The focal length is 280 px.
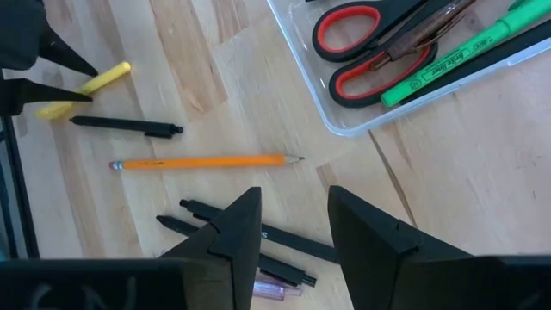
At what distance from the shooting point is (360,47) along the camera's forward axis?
7.34 inches

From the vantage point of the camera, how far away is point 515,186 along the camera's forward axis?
0.163 meters

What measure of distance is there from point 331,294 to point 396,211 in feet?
0.245

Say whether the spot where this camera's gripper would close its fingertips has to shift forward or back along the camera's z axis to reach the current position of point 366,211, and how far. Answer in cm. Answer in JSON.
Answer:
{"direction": "back", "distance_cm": 2.7}

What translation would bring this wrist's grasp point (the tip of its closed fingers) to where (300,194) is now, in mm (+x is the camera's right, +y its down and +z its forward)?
(9, 10, 101)

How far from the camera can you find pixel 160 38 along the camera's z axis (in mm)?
266

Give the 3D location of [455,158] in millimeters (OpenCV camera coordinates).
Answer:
(114, 2, 175)

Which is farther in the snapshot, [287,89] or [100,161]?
[100,161]

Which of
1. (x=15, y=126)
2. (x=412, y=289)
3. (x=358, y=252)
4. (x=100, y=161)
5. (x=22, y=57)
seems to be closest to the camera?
(x=412, y=289)

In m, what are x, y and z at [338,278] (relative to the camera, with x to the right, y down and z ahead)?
(0.046, 0.087, 0.197)

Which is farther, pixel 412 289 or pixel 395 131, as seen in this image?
pixel 395 131

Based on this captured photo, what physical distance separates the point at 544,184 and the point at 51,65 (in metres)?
0.462

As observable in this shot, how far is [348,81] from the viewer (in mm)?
199

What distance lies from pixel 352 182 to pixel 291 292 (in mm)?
93

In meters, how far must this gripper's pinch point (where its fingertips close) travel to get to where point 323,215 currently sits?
0.101

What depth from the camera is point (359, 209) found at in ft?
0.275

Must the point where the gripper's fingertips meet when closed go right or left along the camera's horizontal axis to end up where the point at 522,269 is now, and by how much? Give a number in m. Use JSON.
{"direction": "right", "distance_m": 0.021}

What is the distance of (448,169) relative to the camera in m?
0.176

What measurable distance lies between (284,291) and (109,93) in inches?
10.01

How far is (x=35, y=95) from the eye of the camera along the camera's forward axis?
238 mm

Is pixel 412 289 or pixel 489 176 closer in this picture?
pixel 412 289

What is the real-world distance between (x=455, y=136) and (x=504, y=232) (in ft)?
0.206

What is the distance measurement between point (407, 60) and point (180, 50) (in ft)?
0.630

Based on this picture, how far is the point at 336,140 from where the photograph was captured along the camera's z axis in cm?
20.2

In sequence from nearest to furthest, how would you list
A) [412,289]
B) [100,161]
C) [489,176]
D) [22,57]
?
[412,289] < [489,176] < [22,57] < [100,161]

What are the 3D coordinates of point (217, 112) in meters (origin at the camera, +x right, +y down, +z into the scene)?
(-0.048, -0.037, 0.239)

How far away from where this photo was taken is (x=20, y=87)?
0.219m
